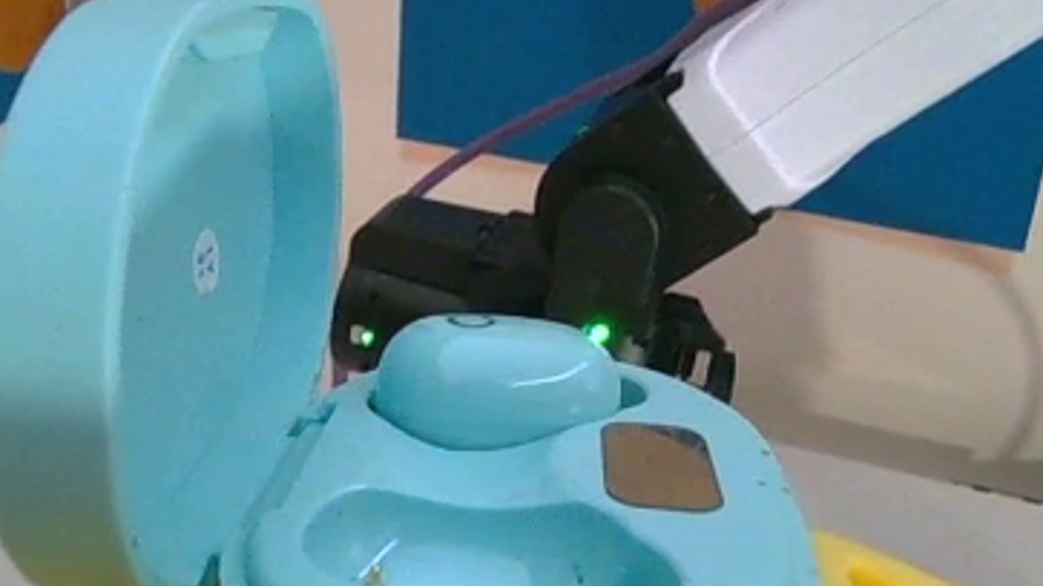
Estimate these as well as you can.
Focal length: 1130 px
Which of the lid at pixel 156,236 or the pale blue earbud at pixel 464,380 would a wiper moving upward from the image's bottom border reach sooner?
The pale blue earbud
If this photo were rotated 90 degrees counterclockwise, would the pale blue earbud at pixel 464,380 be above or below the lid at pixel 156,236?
Above
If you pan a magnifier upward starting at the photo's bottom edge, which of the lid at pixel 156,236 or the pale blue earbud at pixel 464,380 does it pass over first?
The pale blue earbud
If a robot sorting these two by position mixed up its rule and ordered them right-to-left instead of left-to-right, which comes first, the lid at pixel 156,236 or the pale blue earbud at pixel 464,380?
The pale blue earbud
